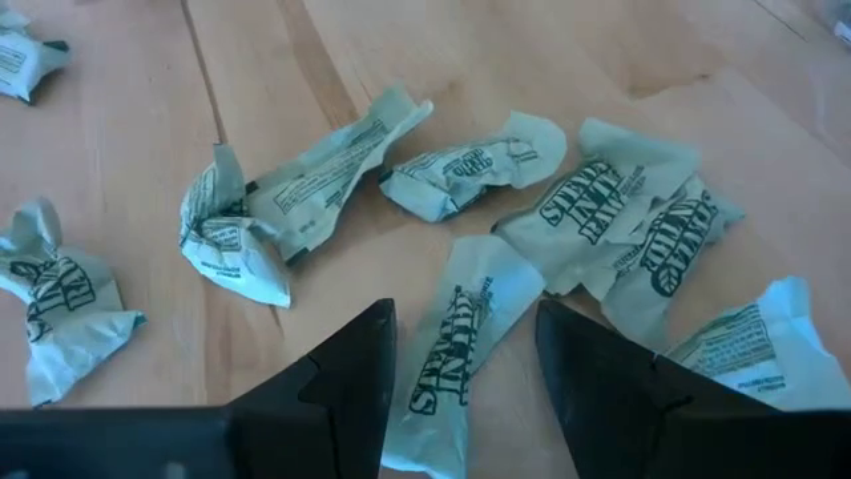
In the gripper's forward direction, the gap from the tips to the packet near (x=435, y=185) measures 2.2 centimeters.
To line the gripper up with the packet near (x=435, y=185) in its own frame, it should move 0.9 centimeters to the left and 3.0 centimeters up.
